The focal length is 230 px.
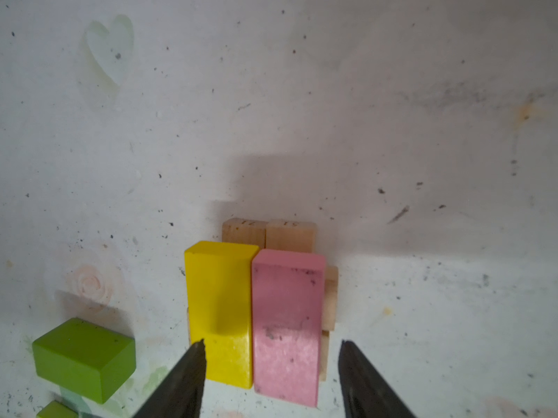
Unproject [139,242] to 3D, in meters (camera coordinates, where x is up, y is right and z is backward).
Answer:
(-0.022, -0.095, -0.157)

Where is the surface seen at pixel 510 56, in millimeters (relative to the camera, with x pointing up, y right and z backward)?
(57, 92, -99)

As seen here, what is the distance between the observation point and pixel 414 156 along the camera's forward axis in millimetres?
112

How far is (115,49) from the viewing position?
0.137m

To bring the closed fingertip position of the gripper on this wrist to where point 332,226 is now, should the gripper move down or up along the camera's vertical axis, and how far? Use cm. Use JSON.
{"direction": "up", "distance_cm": 4.6}

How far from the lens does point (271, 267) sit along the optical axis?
0.091 meters

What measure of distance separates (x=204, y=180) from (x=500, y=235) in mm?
151

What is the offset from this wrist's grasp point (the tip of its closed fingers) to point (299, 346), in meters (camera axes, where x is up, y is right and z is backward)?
(0.002, 0.012, -0.003)

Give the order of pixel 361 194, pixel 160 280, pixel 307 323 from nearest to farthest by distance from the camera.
pixel 307 323, pixel 361 194, pixel 160 280

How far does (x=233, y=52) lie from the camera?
123mm

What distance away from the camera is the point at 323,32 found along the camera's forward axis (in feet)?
0.369

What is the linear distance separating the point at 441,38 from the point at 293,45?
63mm

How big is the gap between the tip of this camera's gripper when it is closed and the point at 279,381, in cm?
1.9

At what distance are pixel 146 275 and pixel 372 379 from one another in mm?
152

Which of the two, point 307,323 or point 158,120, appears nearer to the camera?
point 307,323

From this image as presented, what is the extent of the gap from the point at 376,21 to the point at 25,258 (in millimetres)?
287

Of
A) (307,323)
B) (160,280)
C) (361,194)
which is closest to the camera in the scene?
(307,323)

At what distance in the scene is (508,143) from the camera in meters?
0.104

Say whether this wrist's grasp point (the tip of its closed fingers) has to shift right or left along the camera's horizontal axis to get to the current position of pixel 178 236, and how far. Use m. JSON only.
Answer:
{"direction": "left", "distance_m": 0.061}

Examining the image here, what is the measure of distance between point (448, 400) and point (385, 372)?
3.4cm

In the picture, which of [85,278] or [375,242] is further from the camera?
[85,278]

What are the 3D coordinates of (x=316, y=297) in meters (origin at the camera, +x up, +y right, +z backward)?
(-0.032, 0.014, -0.089)

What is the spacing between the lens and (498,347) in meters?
0.118

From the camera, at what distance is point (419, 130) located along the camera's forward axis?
0.110 metres

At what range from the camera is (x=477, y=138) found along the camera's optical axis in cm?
10.6

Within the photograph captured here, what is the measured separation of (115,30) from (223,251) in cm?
13.6

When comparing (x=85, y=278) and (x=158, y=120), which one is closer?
(x=158, y=120)
